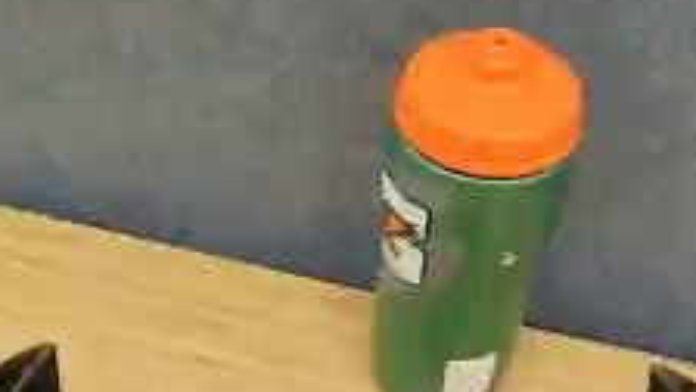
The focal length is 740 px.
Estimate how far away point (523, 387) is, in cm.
41.8
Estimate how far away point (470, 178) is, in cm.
26.8
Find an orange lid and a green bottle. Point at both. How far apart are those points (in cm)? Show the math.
Orange lid: pixel (489, 104), depth ≈ 26.3 cm
Green bottle: pixel (464, 287), depth ≈ 31.1 cm
Difference across the image ≈ 7.0 cm
Depth difference = 31.1 − 26.3 = 4.8 cm
Distance = √(difference across the image² + depth difference²) = √(7.0² + 4.8²) = 8.5 cm
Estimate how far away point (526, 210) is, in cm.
27.9
